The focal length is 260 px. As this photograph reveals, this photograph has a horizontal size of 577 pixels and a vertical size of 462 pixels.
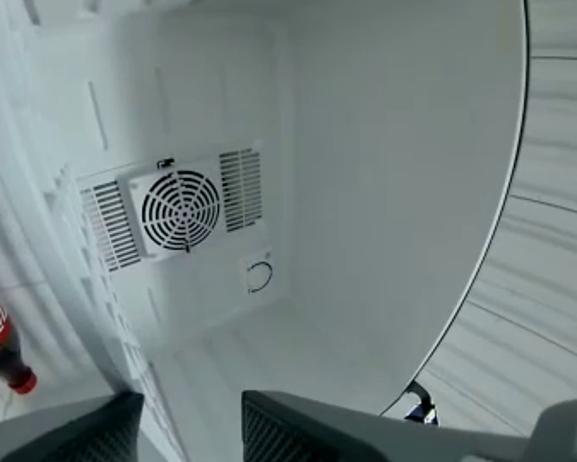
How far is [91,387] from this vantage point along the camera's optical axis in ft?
0.665

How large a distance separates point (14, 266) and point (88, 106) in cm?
16.0

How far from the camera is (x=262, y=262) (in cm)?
33.7

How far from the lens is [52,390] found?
0.180 meters

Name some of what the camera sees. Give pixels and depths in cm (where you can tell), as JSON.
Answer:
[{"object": "white shelf", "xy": [38, 163]}, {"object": "fan vent", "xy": [180, 204], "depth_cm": 23.5}]

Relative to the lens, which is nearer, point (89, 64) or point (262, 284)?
point (89, 64)

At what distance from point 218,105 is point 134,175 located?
101 millimetres

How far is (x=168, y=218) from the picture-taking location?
0.231 m

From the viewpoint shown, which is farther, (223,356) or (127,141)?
(223,356)

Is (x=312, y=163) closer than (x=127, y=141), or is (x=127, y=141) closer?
(x=127, y=141)

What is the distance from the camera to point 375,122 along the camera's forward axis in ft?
0.701

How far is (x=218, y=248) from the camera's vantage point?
285 millimetres

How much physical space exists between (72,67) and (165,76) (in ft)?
0.246

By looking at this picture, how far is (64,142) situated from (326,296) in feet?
1.027

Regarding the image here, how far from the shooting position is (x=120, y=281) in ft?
0.723

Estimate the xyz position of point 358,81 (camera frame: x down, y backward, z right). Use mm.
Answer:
(-120, -210, 62)

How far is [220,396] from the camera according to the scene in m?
0.240

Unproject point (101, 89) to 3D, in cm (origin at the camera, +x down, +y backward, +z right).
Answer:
(-11.9, -15.8, -13.4)
